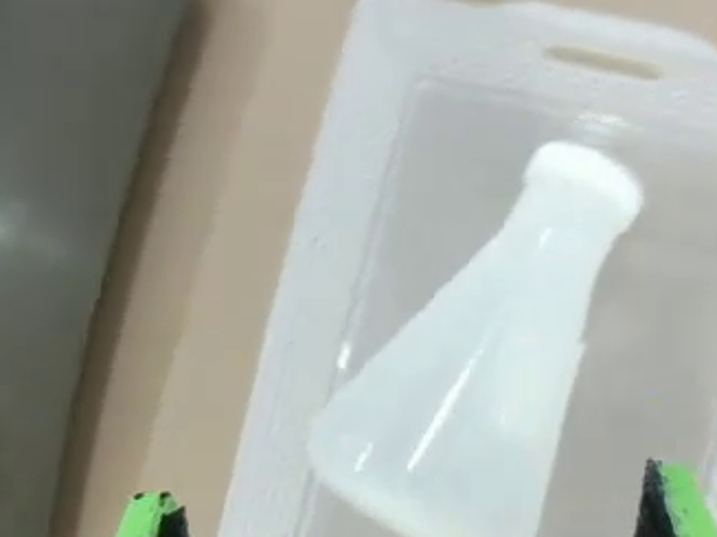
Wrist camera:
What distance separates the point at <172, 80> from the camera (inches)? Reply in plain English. The point at <172, 80> appears at a camera distance of 17.3 in.
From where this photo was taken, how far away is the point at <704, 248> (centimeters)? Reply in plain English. The estimated depth of the point at <704, 248> from the camera is 35.3 cm.
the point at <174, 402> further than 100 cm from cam No
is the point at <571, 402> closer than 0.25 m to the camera No
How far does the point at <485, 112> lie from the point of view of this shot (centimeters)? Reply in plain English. The point at <485, 112> has a depth from the camera of 38.6 cm.
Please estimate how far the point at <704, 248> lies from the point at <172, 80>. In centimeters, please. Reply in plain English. The point at <704, 248> and the point at <172, 80> are 30.0 cm apart.
